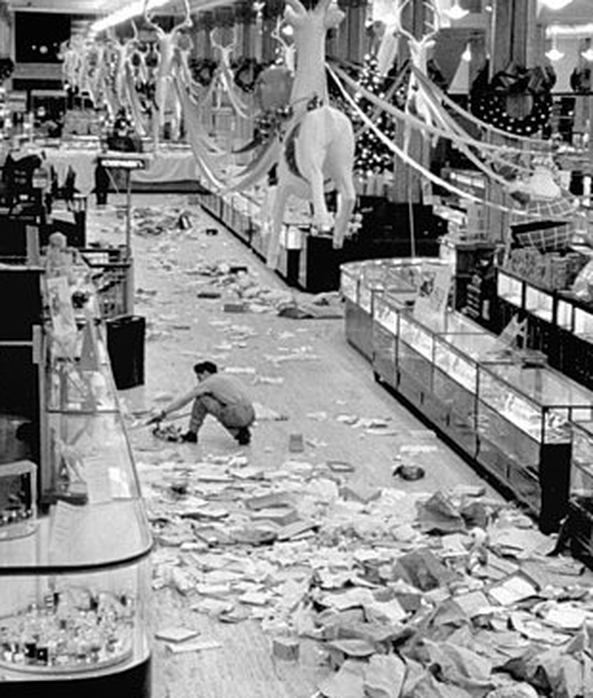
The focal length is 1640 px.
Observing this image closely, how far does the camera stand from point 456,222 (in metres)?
25.2

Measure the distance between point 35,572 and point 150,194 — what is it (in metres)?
36.2

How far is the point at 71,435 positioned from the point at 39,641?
2.90 meters

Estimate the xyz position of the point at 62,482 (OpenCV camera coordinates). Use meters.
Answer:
(-1.38, 0.79, 9.69)

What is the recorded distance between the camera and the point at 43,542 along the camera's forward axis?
27.5ft

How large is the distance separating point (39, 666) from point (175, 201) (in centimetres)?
3396

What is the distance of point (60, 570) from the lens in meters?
8.10

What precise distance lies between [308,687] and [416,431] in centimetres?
653

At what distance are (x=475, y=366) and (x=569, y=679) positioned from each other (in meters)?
5.81

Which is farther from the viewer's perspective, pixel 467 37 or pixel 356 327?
pixel 467 37

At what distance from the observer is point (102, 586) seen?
8239 millimetres

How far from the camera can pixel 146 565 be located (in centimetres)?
866

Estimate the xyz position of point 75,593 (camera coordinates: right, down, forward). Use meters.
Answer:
(-1.11, 1.22, 8.22)

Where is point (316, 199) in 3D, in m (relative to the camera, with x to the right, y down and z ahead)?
(0.07, -0.55, 6.06)

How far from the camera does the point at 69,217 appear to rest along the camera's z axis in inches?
1036

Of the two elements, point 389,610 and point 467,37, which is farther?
point 467,37

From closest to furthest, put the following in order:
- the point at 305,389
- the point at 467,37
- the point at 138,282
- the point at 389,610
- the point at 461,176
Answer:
the point at 389,610
the point at 305,389
the point at 138,282
the point at 461,176
the point at 467,37

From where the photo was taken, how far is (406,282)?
1941cm

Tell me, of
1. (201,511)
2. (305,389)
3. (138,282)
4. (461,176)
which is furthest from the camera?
(461,176)

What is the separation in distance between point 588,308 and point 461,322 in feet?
4.51

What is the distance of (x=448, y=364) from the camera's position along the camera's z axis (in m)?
15.4

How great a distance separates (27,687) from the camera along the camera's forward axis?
8035 millimetres

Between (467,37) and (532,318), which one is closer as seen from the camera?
(532,318)
